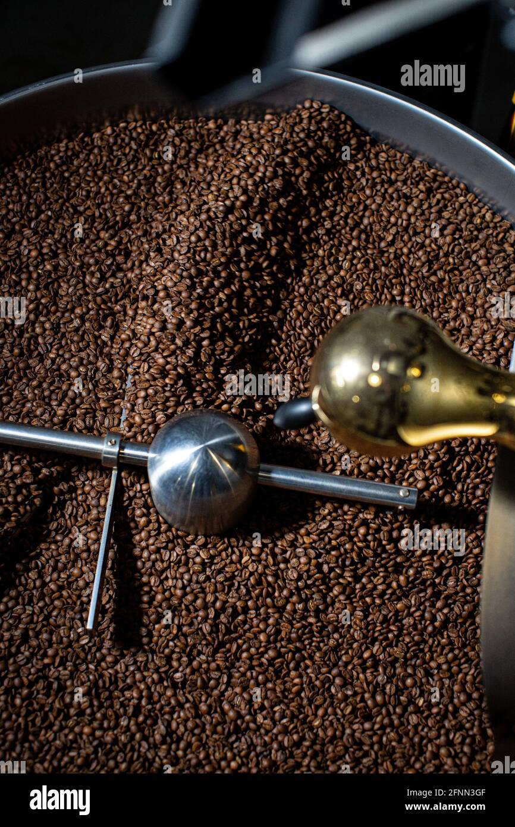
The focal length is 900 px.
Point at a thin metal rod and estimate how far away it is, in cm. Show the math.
Position in the image: (103, 557)
Edge pixels: (91, 631), (116, 467)
Span in pixels = √((116 − 91)² + (631 − 467)²) = 166 px
Physical span ≈ 12.8 cm
Depth = focal length × physical span ÷ span in pixels = 900 × 12.8 ÷ 166 = 69.4 cm
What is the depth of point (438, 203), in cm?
84.9
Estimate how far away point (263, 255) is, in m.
0.812
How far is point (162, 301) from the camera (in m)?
0.792
